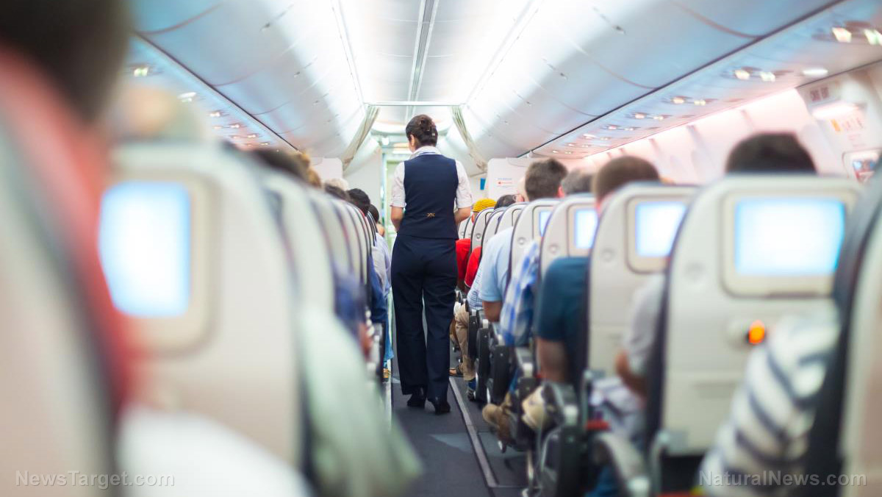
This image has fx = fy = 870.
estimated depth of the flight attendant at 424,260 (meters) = 4.844
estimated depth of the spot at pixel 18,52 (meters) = 1.704
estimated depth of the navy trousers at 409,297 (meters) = 4.936
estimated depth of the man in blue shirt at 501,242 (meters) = 4.324
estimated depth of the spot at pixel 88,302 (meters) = 1.677
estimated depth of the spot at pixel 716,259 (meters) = 2.325
